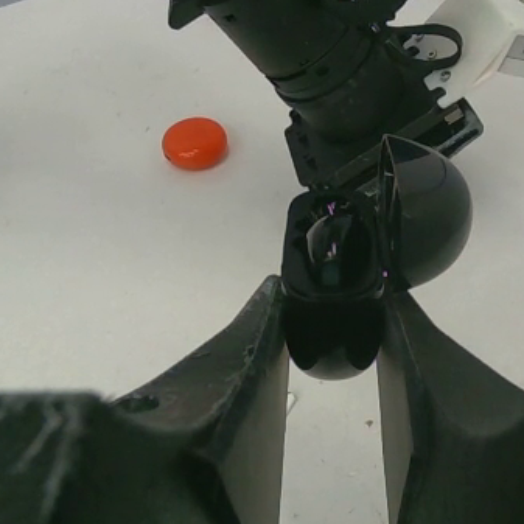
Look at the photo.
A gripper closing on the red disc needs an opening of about 5 cm.
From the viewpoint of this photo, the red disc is 45 cm away.
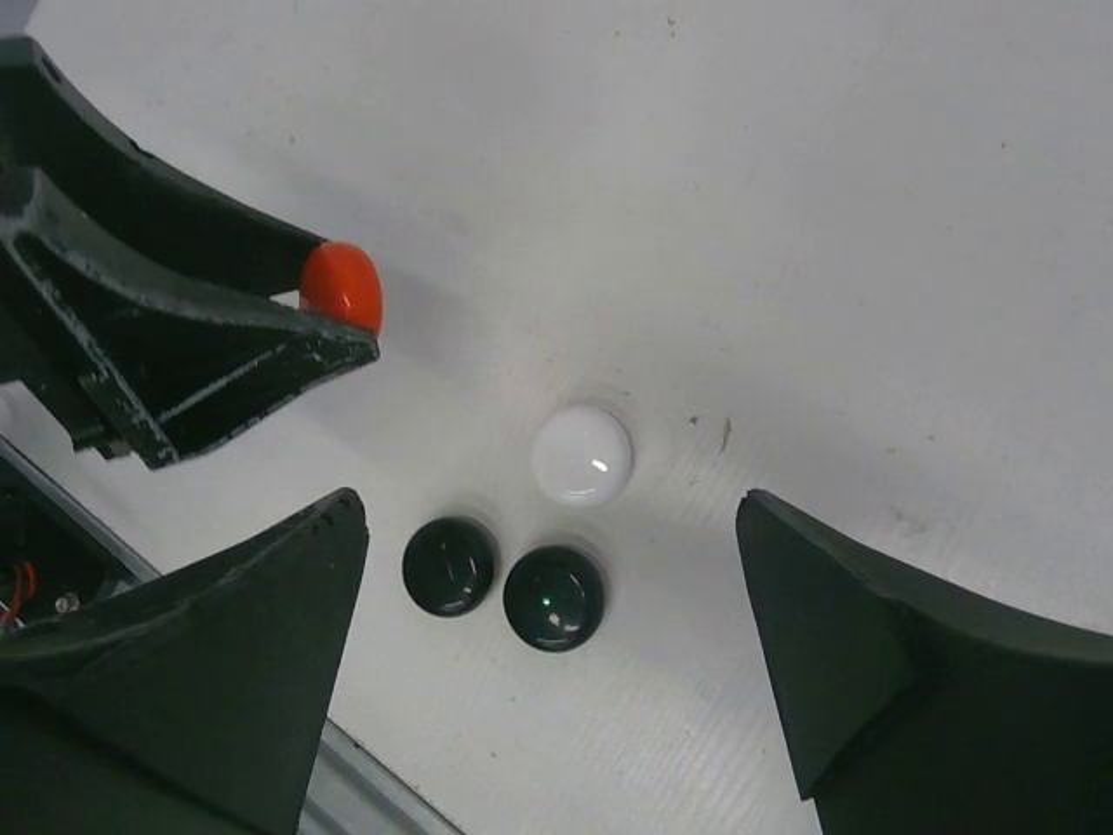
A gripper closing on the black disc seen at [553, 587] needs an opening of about 5 cm.
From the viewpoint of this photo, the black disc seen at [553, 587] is 31 cm away.
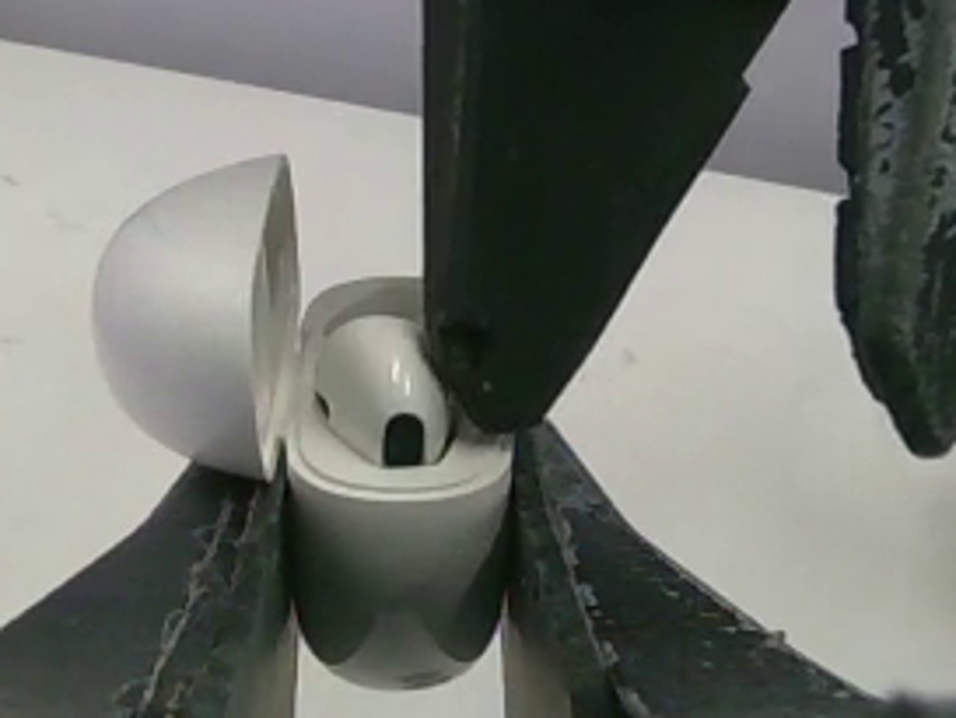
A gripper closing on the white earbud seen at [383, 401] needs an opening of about 1 cm.
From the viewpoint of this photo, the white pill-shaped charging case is 11 cm away.
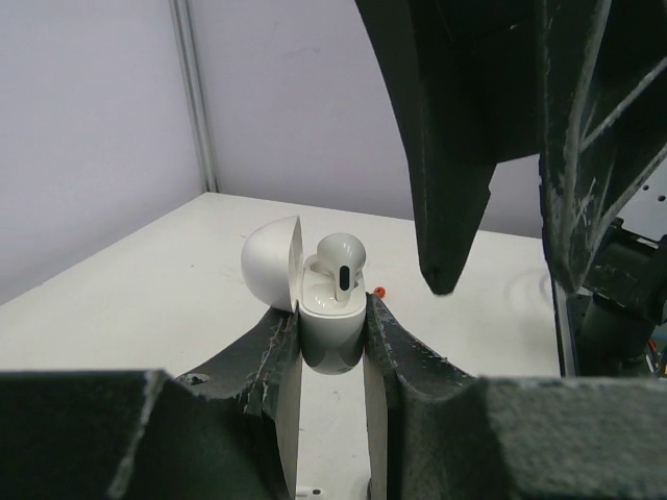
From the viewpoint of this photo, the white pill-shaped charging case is 11 cm away.
